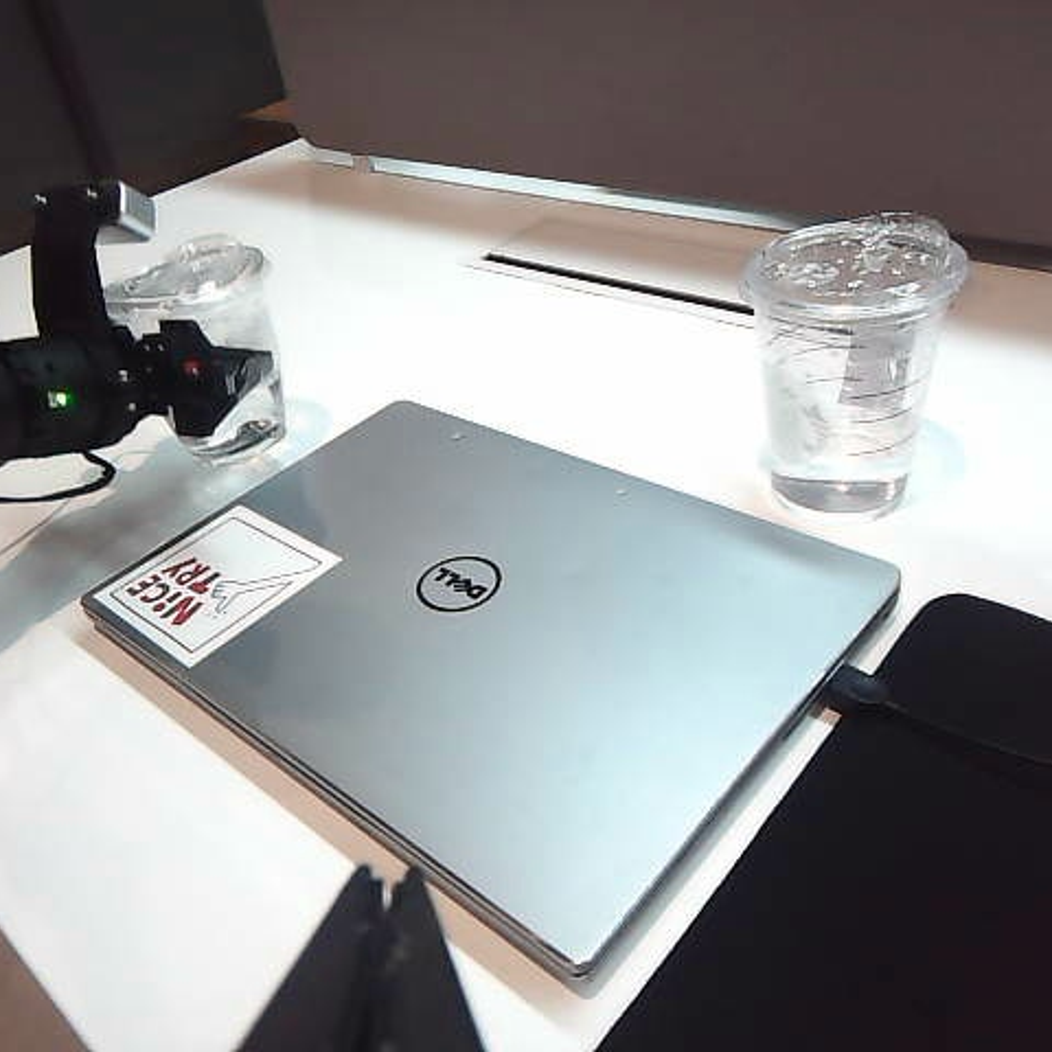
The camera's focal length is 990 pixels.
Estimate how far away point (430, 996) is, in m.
0.08
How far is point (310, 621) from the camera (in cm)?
46.0
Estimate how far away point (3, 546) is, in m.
0.59
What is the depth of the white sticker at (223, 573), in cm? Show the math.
Physical size ~ 8.9 cm
Edge pixels: (139, 632), (287, 530)
Apparent size = sqrt((287 - 139)**2 + (632 - 530)**2) = 180 px
Depth = focal length * physical size / apparent size = 990 * 8.9 / 180 = 49.0 cm
